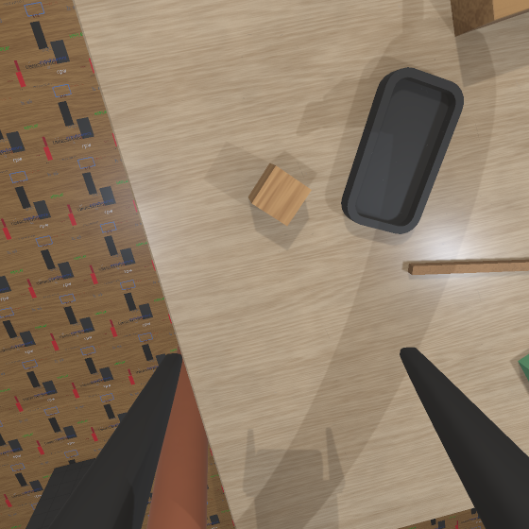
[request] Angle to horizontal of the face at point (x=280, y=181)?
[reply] 0 degrees
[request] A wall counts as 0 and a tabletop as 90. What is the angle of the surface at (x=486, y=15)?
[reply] 0 degrees
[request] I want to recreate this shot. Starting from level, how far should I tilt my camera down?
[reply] 71 degrees
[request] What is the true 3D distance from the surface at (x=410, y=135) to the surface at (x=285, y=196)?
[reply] 0.136m
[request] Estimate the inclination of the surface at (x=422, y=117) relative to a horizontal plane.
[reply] 0 degrees
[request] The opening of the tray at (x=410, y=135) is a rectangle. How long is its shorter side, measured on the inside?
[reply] 0.061m
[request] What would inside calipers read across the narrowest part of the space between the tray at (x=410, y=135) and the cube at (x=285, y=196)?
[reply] 0.042m
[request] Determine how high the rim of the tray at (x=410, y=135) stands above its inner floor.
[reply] 0.011m
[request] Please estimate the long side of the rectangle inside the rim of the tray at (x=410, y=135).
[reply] 0.126m
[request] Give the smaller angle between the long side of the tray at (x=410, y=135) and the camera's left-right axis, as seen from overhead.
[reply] 75 degrees
